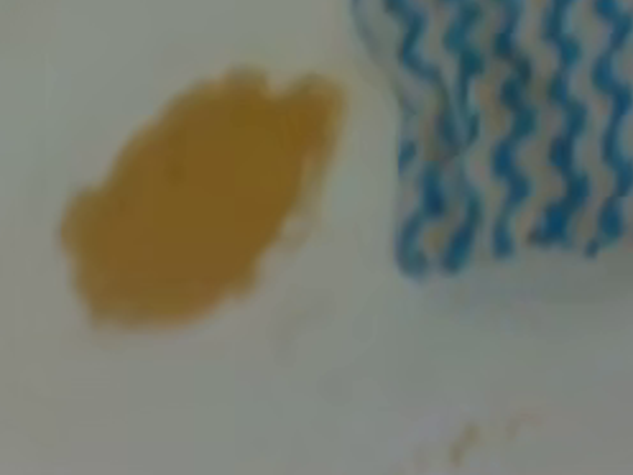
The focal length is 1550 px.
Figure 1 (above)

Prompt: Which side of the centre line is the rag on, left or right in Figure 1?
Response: Right

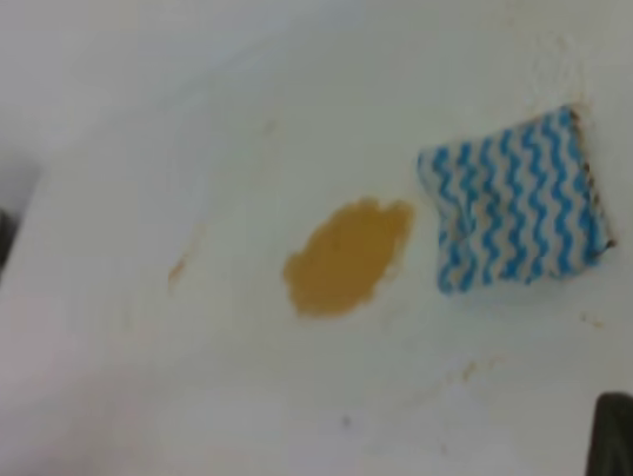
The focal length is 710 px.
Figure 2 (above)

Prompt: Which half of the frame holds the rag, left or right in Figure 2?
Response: Right

